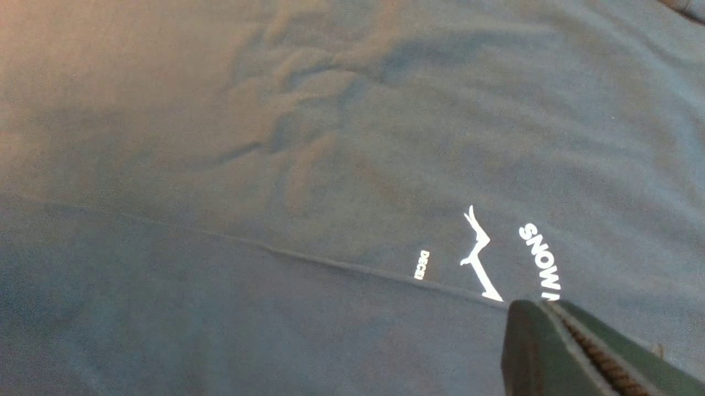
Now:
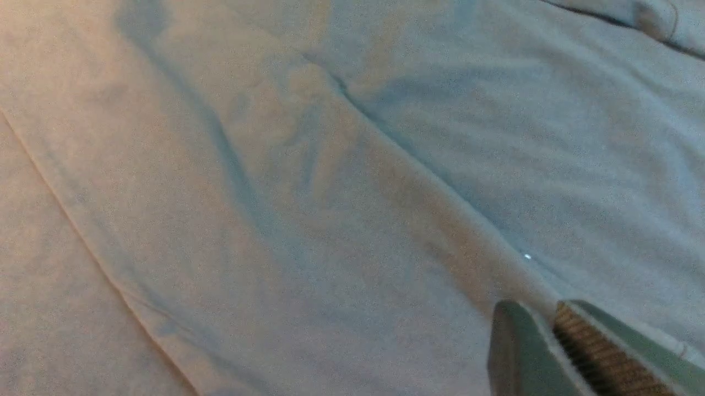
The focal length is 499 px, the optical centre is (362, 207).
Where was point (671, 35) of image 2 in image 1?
[686, 4]
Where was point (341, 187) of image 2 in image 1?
[347, 152]
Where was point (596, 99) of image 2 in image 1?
[608, 68]
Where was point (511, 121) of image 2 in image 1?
[521, 88]
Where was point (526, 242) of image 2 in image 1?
[532, 213]
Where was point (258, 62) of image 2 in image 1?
[264, 21]
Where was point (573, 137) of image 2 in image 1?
[583, 106]
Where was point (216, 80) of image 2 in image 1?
[221, 38]
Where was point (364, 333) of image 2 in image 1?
[367, 296]
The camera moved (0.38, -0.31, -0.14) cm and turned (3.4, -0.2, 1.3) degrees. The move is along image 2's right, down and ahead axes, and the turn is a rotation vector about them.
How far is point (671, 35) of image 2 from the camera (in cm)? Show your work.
Match in image 1: (686, 4)
Lens distortion: small
Corrected for the turn = (686, 4) rotated by (-3.4, 0.2, -1.3) degrees = (677, 30)
Disparity in x = 677 - 671 = 6 px, too small to triangulate
Depth ≈ 34.1 cm
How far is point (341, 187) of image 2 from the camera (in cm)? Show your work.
Match in image 1: (347, 152)
Lens distortion: small
Corrected for the turn = (347, 152) rotated by (-3.4, 0.2, -1.3) degrees = (348, 182)
Disparity in x = 348 - 341 = 7 px, too small to triangulate
Depth ≈ 28.2 cm
